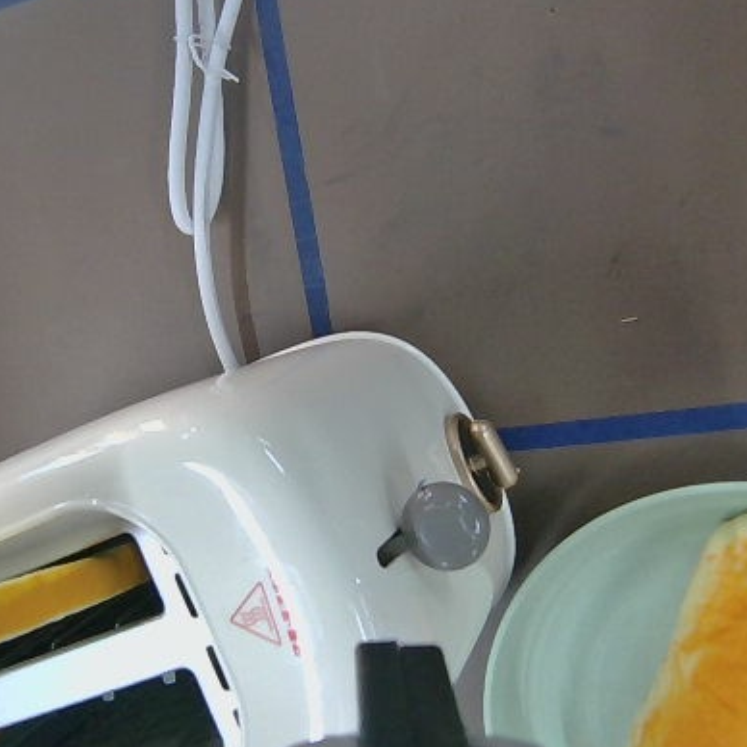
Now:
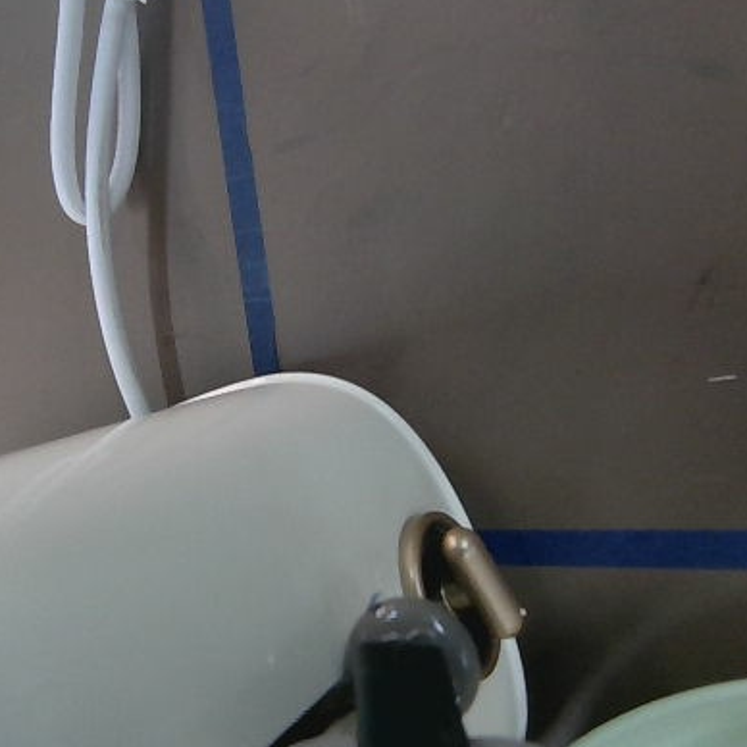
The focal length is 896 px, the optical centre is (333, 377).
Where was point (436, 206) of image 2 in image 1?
[442, 218]
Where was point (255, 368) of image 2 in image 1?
[313, 331]
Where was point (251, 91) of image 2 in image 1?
[308, 143]
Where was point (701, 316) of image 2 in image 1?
[614, 282]
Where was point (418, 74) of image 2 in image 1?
[427, 132]
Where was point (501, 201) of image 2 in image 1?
[486, 214]
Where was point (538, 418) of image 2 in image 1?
[514, 353]
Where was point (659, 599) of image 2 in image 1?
[596, 463]
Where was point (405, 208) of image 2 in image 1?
[421, 220]
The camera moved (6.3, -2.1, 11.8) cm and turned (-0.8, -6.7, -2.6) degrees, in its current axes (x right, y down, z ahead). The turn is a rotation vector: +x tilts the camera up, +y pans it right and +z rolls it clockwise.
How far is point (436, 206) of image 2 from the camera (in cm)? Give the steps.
Same point in image 1: (442, 218)
Lens distortion: small
Without the rotation = (442, 218) rotated by (0.8, 6.7, 2.6) degrees = (558, 209)
Disparity in x = 558 − 436 = 122 px
Pixels from centre = 558 − 333 = 225 px
Depth = (focal length × move right − pixels from centre × move ahead) / disparity = (896 × 6.3 − 225 × 11.8) / 122 = (5644.8 − 2655) / 122 = 2989.8 / 122 = 24.5 cm
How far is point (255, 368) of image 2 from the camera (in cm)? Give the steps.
Same point in image 1: (313, 331)
Lens distortion: small
Without the rotation = (313, 331) rotated by (0.8, 6.7, 2.6) degrees = (420, 320)
Disparity in x = 420 − 255 = 165 px
Pixels from centre = 420 − 333 = 87 px
Depth = (focal length × move right − pixels from centre × move ahead) / disparity = (896 × 6.3 − 87 × 11.8) / 165 = (5644.8 − 1026.6) / 165 = 4618.2 / 165 = 28.0 cm
